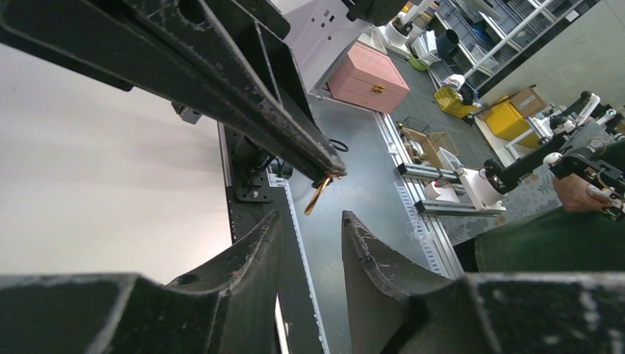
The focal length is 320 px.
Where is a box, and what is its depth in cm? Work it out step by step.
Pixel: (528, 102)
Edges: (519, 92), (536, 113)
Size in the image = √((536 − 519)² + (113 − 92)²) = 27 px
Physical size ≈ 32.8 cm
Distance from the camera = focal length × physical size ÷ size in the image = 320 × 32.8 ÷ 27 = 388.7 cm
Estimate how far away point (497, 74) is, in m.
3.90
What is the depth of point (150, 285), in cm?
3.6
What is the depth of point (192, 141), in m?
0.58
